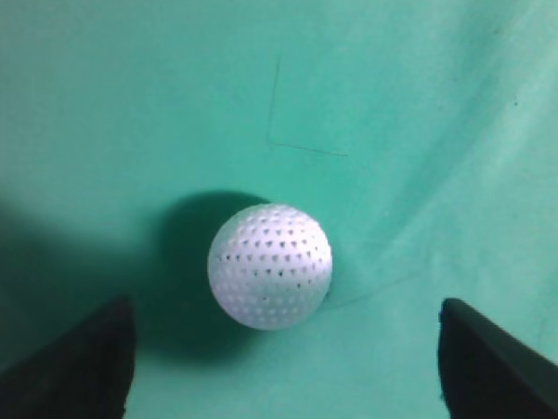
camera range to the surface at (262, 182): 0.17 meters
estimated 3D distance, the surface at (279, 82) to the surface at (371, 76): 0.03 meters
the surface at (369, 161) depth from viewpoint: 0.16 meters
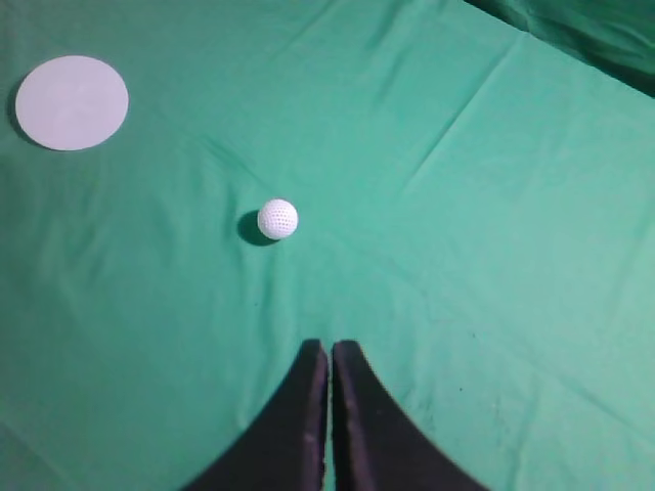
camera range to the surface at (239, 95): 0.60 meters
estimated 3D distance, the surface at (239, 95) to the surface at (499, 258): 0.35 meters
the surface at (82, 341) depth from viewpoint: 0.47 meters
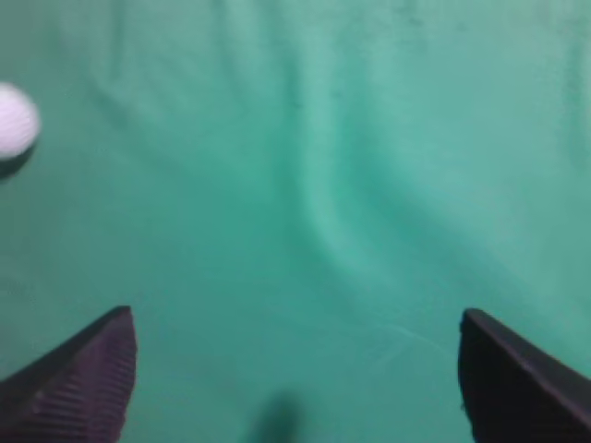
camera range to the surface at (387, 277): 0.22 meters
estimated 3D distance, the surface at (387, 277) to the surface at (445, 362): 0.05 meters
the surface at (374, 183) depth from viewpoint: 0.22 meters
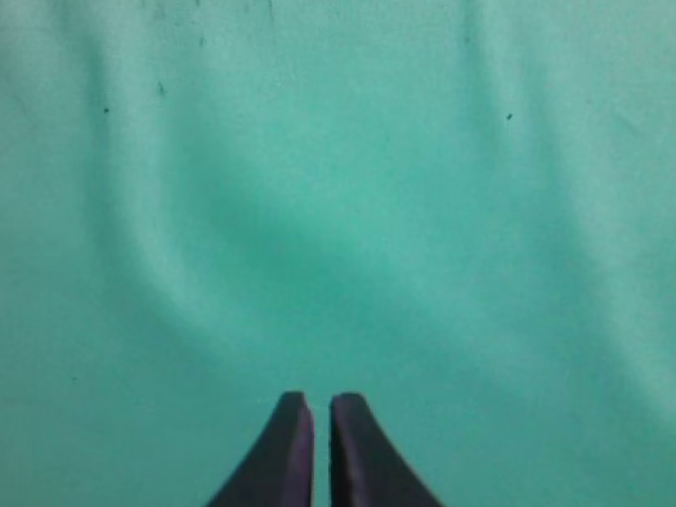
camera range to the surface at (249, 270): 0.22 meters
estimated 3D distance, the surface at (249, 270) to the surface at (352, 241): 0.04 meters
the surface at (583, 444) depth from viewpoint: 0.21 meters
